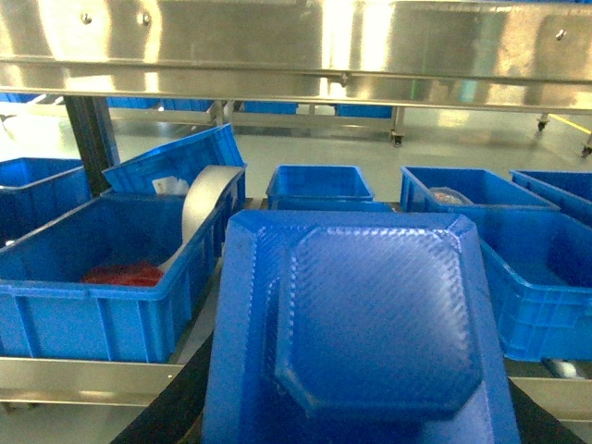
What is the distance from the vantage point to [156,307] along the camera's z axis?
1.980ft

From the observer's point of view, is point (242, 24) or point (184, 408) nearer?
point (184, 408)

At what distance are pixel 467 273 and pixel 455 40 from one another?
1.219 feet

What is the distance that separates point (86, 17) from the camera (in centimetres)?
35.6

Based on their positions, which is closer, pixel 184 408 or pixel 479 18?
pixel 184 408

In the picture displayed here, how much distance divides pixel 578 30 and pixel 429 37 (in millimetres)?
144

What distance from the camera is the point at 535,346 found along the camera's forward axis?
688 mm

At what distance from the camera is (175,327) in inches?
27.15

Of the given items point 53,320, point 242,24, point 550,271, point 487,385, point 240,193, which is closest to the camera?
point 487,385

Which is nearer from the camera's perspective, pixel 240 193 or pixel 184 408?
pixel 184 408

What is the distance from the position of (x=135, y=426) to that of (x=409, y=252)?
56 mm

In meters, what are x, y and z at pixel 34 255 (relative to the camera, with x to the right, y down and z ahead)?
(-0.546, 0.049, 0.755)

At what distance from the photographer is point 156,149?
104.4 cm

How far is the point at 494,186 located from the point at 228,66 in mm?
1259

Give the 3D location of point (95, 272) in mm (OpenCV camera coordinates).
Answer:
(-520, 103, 931)

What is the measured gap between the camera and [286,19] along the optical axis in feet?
1.14

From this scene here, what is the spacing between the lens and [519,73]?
37.5cm

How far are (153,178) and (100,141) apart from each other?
11.45 inches

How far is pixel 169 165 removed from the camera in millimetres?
1039

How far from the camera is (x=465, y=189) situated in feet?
4.78

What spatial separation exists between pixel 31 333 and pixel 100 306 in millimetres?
147

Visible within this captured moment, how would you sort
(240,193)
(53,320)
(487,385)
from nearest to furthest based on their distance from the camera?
(487,385)
(53,320)
(240,193)

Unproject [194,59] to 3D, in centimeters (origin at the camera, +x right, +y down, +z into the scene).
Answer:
(-10.8, -17.1, 36.9)
